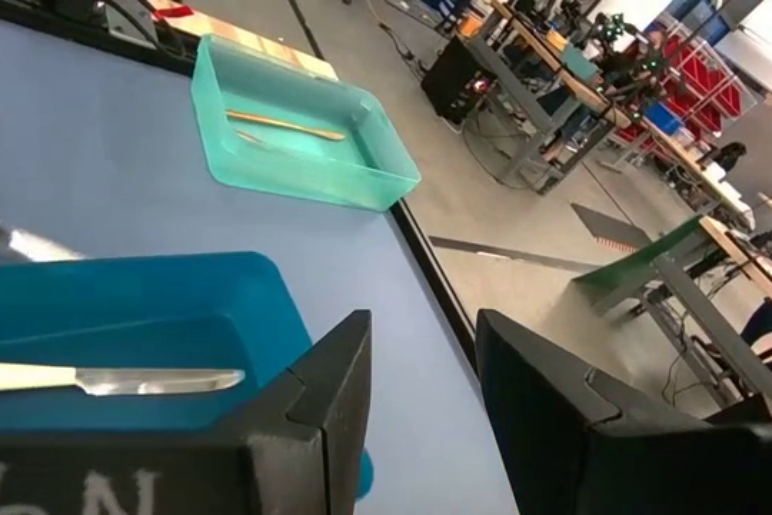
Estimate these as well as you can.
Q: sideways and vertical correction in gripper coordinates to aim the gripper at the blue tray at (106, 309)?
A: 20.5 cm left, 9.1 cm down
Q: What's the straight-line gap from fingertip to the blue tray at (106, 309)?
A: 29.1 cm
